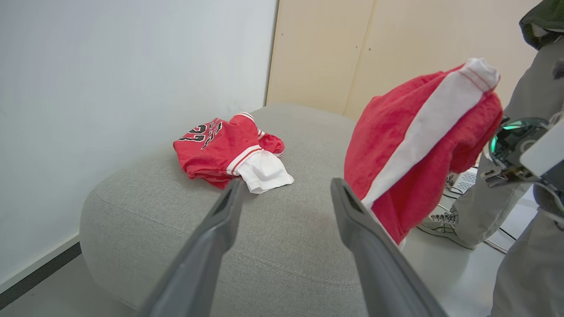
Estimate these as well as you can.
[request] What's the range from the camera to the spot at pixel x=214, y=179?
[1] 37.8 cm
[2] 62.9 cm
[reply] 1
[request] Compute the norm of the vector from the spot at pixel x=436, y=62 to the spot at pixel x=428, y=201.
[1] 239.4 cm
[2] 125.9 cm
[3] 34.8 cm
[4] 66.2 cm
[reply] 2
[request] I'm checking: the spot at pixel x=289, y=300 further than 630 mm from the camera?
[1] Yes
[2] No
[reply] 2
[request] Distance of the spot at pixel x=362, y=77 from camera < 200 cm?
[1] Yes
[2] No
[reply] 1
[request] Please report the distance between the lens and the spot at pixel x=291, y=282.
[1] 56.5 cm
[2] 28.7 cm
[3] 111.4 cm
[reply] 2
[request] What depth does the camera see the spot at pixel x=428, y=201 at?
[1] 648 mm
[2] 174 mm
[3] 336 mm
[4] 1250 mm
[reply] 2
